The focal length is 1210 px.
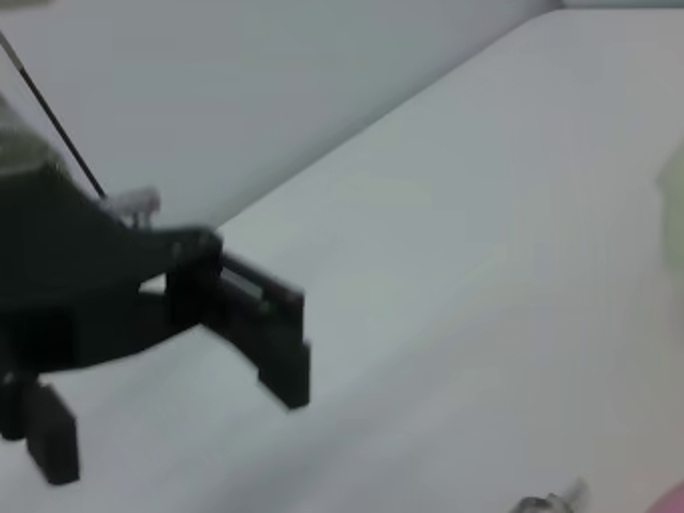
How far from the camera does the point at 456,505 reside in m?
0.446

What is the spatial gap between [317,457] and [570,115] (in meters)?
0.291

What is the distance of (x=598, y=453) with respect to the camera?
0.433 metres

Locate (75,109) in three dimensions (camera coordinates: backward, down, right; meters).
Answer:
(-0.805, -0.099, -0.179)

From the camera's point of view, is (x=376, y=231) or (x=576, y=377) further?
(x=376, y=231)

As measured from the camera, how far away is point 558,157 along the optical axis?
66.8 cm

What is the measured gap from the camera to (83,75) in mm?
800

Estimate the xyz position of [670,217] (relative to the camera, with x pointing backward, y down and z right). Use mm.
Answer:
(-437, -14, 115)

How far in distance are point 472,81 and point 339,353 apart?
0.324 meters

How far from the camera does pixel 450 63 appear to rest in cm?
89.7

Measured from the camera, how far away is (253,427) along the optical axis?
22.43 inches

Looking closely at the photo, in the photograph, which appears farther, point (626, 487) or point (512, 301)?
point (512, 301)

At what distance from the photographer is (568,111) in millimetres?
719

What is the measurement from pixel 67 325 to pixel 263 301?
0.061m

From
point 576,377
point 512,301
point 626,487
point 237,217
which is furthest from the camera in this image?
point 237,217

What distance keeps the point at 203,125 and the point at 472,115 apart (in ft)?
0.616

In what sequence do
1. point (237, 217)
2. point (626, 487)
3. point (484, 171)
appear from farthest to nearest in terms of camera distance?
point (237, 217) > point (484, 171) > point (626, 487)

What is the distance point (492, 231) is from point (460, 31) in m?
0.307

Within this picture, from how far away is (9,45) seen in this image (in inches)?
30.57

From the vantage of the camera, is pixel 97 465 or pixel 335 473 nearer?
pixel 335 473

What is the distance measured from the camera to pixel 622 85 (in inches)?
28.04

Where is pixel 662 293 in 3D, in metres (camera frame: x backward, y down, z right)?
(-0.502, 0.015, 0.128)

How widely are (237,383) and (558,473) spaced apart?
0.224m
